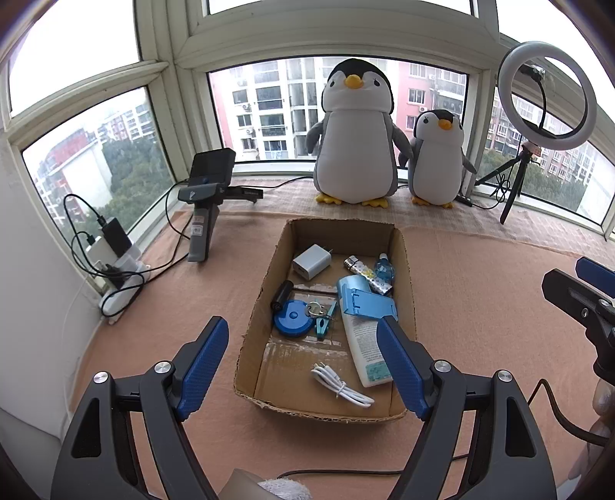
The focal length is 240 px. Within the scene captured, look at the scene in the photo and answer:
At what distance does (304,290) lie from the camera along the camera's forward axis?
332 millimetres

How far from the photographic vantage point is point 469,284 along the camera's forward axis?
315 mm

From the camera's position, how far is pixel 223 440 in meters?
0.195

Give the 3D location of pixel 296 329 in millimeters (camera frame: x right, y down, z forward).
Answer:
(-8, 89, 278)

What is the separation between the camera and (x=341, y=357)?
257 mm

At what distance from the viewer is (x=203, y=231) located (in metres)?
0.383

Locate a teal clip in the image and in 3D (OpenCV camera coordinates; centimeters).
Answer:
(322,329), at (2.4, 8.9, 27.7)

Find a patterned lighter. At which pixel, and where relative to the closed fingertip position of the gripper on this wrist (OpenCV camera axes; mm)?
(365, 274), offset (89, -9, 196)

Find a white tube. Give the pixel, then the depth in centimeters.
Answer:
(365, 346), 23.8 centimeters

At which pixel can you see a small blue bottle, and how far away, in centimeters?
[384, 269], 31.1 centimeters

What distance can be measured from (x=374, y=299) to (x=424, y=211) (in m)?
0.293

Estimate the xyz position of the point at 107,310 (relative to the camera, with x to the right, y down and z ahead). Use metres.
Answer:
(-0.329, 0.092, 0.289)

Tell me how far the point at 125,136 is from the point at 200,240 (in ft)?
1.107

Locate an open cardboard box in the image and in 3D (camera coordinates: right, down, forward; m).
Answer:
[265, 292], at (-0.044, 0.043, 0.276)

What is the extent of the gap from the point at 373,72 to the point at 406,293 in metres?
0.398

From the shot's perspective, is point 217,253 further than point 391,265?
Yes

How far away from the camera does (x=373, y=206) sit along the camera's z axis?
47.3 centimetres

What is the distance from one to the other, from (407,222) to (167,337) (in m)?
0.470

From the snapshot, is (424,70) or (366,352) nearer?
(366,352)

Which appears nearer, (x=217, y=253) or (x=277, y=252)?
(x=277, y=252)

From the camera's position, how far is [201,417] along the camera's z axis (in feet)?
0.705

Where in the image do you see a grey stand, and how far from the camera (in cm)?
(209,192), 36.8 cm

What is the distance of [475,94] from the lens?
1.062 ft
